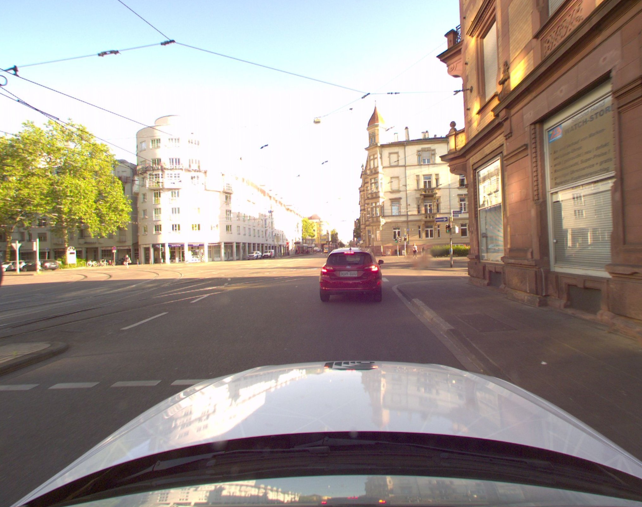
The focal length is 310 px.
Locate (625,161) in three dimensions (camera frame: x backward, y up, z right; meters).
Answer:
(-4.07, 1.32, 4.43)

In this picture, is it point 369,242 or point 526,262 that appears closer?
point 526,262

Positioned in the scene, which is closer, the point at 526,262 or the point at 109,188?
the point at 526,262

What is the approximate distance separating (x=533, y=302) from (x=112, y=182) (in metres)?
60.5

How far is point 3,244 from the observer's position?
65.7m

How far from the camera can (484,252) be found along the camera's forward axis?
9949 millimetres

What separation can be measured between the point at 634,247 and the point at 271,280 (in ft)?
42.1

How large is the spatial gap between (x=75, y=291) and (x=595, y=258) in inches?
720

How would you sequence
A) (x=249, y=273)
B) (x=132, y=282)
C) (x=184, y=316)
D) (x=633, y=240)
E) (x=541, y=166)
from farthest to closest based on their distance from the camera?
(x=249, y=273), (x=132, y=282), (x=184, y=316), (x=541, y=166), (x=633, y=240)

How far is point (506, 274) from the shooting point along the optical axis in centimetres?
744

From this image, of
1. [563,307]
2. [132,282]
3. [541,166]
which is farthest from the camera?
[132,282]

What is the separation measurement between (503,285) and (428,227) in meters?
41.3

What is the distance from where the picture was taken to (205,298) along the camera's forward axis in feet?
33.3

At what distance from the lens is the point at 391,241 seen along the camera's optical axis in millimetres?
48583

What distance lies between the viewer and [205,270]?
26678mm

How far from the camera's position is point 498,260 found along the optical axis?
8.62m

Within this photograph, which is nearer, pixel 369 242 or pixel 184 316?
pixel 184 316

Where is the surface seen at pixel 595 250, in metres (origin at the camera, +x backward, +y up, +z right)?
(-5.02, 0.05, 4.83)

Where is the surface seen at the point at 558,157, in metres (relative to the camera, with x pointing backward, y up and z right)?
(-5.76, 1.91, 4.78)

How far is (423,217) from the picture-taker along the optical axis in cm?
4625

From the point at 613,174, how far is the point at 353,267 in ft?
17.1

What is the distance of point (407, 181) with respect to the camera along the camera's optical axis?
47564 millimetres

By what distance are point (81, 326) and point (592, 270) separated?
32.5 feet
